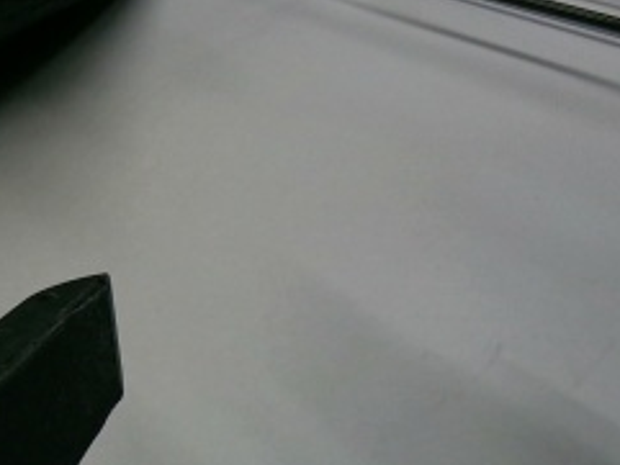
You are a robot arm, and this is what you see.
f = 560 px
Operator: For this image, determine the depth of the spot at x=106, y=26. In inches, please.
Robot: About 10.7 in.
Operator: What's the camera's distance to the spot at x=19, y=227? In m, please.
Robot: I'd say 0.199 m.
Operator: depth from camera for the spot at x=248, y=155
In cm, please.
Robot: About 19.4 cm from the camera.
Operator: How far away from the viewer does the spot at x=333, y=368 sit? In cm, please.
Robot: The camera is 13.9 cm from the spot at x=333, y=368.
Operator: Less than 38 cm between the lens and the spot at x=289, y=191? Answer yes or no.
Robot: yes
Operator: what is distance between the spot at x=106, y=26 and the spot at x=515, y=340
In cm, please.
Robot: I'd say 23.6 cm.
